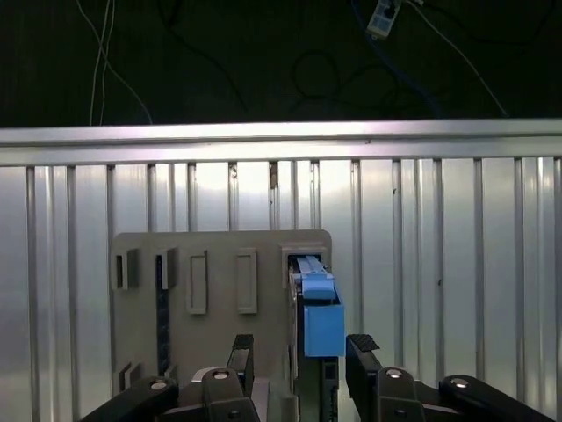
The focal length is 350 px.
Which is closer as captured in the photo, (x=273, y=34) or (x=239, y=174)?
(x=239, y=174)

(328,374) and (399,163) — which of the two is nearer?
(328,374)

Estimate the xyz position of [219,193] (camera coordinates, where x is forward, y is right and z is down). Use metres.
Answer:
(0.340, -0.057, -0.020)

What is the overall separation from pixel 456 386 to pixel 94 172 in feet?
1.129

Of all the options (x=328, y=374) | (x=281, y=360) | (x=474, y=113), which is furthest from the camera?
(x=474, y=113)

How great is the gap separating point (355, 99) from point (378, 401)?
3.800 ft

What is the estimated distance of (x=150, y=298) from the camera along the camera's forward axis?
0.331m

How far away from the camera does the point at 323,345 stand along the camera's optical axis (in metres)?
0.179

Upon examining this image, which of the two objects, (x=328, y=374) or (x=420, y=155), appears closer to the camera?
(x=328, y=374)

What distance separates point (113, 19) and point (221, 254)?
121.0cm

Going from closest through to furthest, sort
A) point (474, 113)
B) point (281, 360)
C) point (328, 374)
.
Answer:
point (328, 374), point (281, 360), point (474, 113)

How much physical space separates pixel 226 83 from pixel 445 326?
3.423ft

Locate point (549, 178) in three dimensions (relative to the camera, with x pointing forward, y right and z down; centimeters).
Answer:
(33.7, 26.4, -3.6)

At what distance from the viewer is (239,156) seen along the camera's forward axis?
13.36 inches

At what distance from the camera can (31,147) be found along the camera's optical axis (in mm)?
340

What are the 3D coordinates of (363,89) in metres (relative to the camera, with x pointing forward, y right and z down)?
(1.150, 0.281, -0.415)

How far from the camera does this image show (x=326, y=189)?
1.112 ft

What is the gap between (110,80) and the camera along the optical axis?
1175mm

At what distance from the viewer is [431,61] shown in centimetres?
114.8

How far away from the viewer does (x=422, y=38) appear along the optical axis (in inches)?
45.21

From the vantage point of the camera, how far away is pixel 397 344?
0.338 meters

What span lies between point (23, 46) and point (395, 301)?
146.3cm

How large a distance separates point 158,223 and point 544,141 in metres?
0.385
